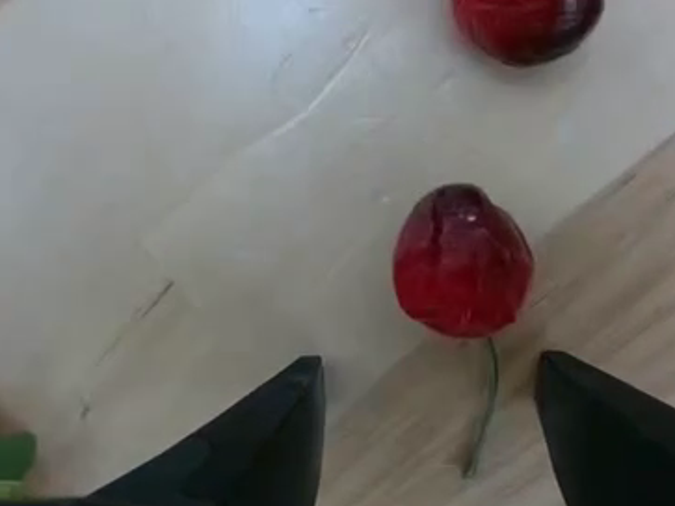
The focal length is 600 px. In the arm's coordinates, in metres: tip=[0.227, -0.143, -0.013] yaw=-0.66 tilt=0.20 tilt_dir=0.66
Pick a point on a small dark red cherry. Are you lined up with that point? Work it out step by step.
Small dark red cherry: pixel (465, 261)
Going straight down, the gripper lands at: (428, 377)
Gap right in the image: about 0.002 m
Gap up in the image: about 0.023 m
Image right, in the arm's axes = (cos(yaw), sin(yaw)) = (cos(-0.66), sin(-0.66)) = (0.790, -0.613)
Image up, in the arm's axes = (-sin(yaw), cos(yaw)) = (0.613, 0.790)
Move = gap right * image right + gap up * image up = 0.002 * (0.790, -0.613) + 0.023 * (0.613, 0.790) = (0.016, 0.017) m
New position = tip + move = (0.227, -0.143) + (0.016, 0.017) = (0.243, -0.126) m
Length of the move = sqrt(0.016^2 + 0.017^2) = 0.023 m
Lined up (within 0.02 m)? 0.023 >= 0.02, so no
